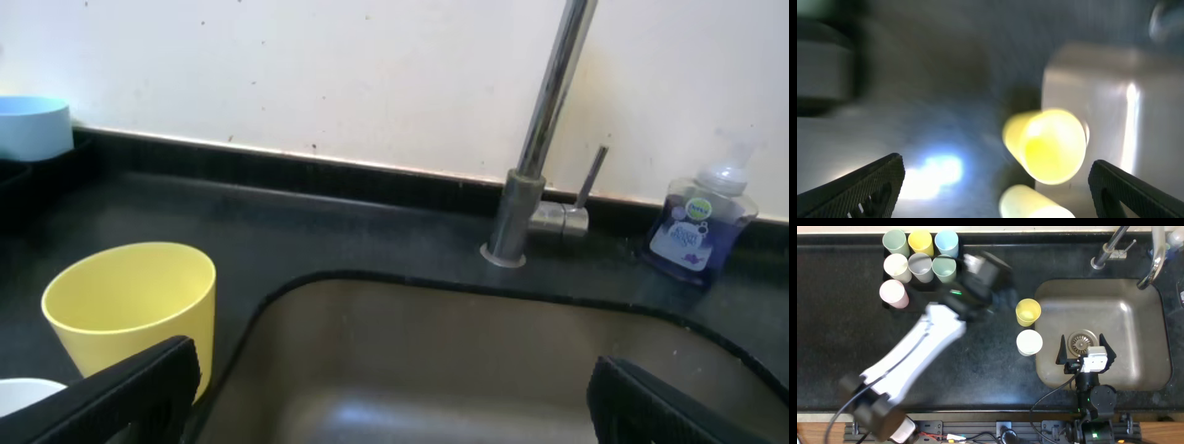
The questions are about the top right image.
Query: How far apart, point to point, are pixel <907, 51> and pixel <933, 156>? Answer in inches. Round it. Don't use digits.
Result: Five inches
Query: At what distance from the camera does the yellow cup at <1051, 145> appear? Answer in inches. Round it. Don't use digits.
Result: Ten inches
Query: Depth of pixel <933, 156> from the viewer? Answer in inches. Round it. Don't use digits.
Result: Ten inches
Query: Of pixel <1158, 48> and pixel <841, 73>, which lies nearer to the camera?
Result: Pixel <841, 73>
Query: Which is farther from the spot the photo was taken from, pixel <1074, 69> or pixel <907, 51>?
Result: Pixel <1074, 69>
